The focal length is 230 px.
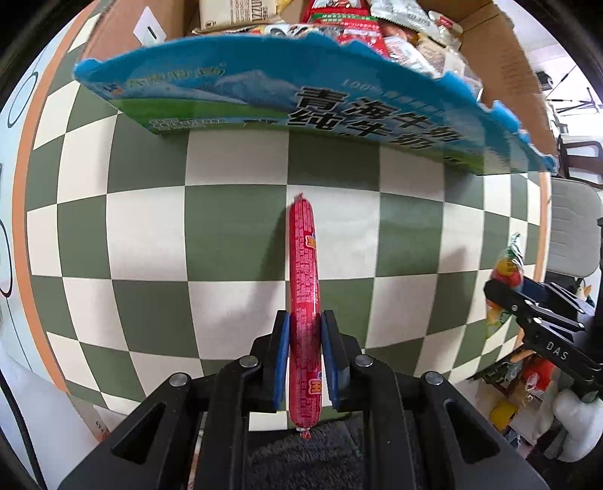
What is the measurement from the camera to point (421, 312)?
0.693ft

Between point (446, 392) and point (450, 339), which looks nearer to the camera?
point (446, 392)

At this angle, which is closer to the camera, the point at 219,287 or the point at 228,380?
the point at 228,380

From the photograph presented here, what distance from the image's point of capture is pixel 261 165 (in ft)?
0.515

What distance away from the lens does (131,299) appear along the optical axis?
155mm

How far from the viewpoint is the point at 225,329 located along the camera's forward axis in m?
0.175

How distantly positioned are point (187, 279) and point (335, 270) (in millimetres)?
116

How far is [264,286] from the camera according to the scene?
0.573ft

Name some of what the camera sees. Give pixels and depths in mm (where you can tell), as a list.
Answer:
- red sausage stick (304,286): 124 mm
- bench (573,226)

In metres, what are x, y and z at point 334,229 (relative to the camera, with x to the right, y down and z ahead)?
(0.024, -0.019, 0.176)

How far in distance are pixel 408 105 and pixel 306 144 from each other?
3.53 inches

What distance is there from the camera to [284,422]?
0.689 ft

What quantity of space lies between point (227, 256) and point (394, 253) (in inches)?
5.42

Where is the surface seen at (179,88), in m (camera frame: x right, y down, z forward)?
(-0.054, -0.072, 0.071)

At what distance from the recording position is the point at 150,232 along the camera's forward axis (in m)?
0.150

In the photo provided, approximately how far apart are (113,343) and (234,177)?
19.7 centimetres

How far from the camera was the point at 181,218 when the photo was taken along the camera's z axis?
153mm
